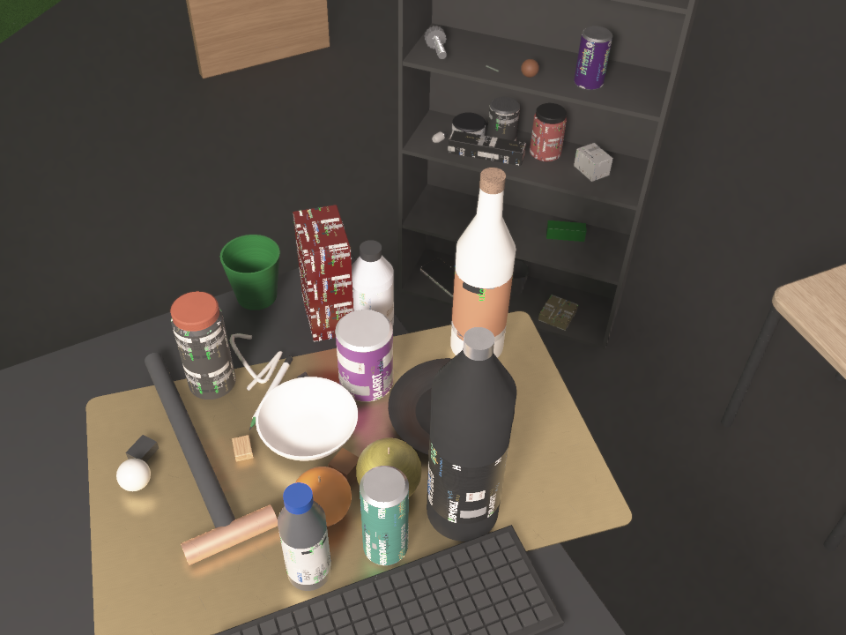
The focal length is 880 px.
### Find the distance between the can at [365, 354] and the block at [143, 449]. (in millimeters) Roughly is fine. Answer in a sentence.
The actual distance between the can at [365, 354] and the block at [143, 449] is close to 304 millimetres.

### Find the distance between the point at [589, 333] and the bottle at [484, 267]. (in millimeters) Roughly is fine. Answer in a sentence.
The actual distance between the point at [589, 333] and the bottle at [484, 267] is close to 1395 millimetres.

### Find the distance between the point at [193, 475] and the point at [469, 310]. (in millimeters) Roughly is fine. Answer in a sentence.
The actual distance between the point at [193, 475] and the point at [469, 310] is close to 409 millimetres.

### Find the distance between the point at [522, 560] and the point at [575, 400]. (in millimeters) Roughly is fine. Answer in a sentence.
The actual distance between the point at [522, 560] and the point at [575, 400] is close to 1308 millimetres.

